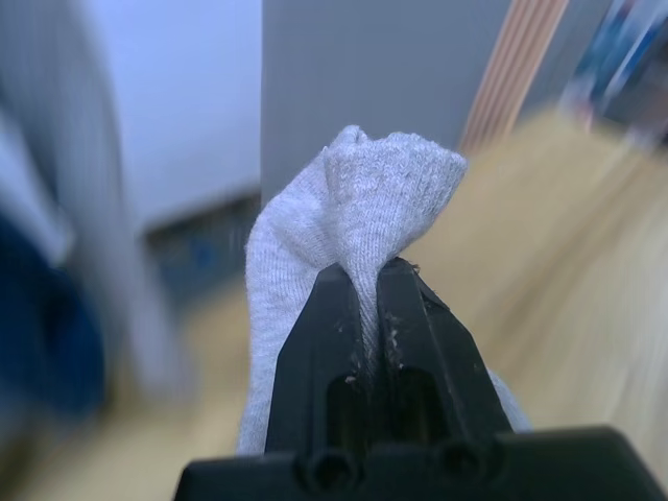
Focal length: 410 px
What's the z-distance of the point at (290, 392) from the camera? Answer: approximately 6.2 cm
The point at (415, 328) is how far from the camera? Answer: approximately 6.9 cm
depth from camera for the point at (490, 210) Answer: approximately 32.2 cm
Report the depth value at the point at (265, 295). Answer: approximately 10.7 cm
please estimate depth for the point at (567, 225) Answer: approximately 32.1 cm
